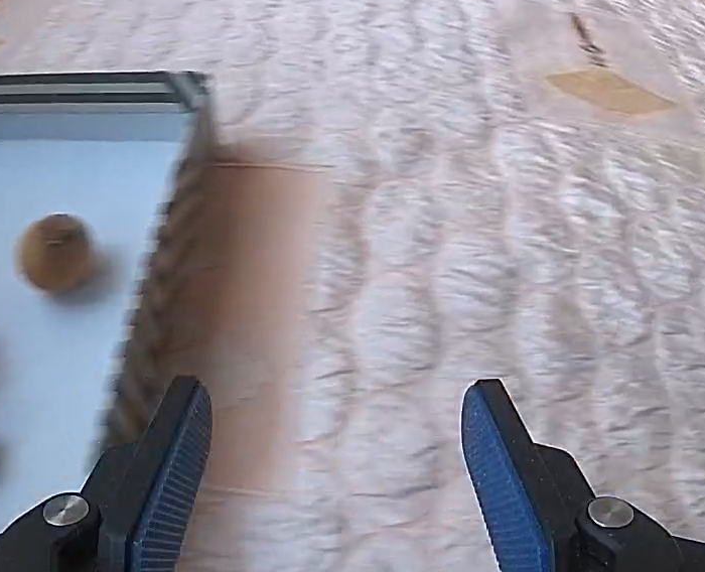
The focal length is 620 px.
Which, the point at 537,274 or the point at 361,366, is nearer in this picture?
the point at 361,366

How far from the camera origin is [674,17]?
0.36 metres

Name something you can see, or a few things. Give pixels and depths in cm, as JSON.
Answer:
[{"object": "brown round fruit", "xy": [54, 250], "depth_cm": 18.7}, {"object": "shallow tray", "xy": [173, 230], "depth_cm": 19.5}]

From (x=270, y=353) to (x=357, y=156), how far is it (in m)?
0.10

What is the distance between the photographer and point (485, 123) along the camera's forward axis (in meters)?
0.27

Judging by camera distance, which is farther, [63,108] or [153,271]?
[63,108]

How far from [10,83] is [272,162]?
122 millimetres

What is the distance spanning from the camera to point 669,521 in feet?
0.55

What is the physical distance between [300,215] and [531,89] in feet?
0.47

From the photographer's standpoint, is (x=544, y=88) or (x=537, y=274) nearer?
(x=537, y=274)

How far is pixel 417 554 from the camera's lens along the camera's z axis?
0.16 meters

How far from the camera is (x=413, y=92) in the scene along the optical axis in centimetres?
28.2

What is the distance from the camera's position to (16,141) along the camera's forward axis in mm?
249

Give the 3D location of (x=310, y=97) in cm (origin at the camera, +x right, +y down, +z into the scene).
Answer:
(-1.9, -8.7, 27.6)

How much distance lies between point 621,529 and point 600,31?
0.34 m

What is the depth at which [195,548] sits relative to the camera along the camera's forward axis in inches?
6.28

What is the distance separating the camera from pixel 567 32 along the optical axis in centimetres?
33.1

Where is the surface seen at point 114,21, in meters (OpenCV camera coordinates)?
(-0.138, -0.152, 0.317)
